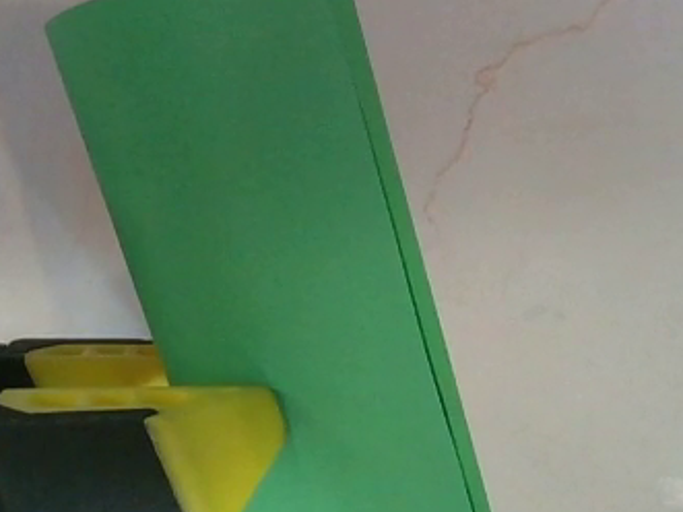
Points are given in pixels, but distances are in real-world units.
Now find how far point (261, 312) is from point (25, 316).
25.1 centimeters
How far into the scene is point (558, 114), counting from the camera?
12.2 centimeters
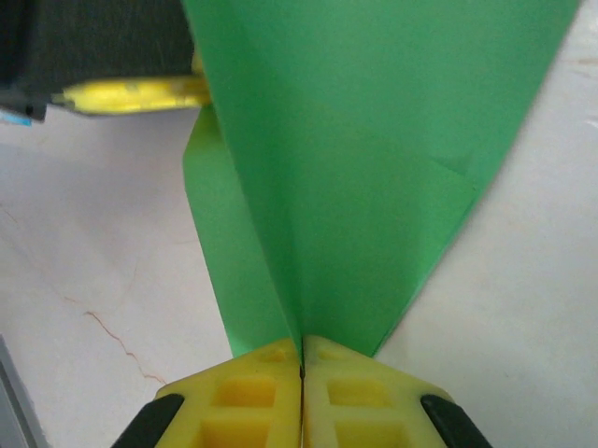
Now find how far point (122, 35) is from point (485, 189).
8.6 centimeters
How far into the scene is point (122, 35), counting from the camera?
7.7 centimeters
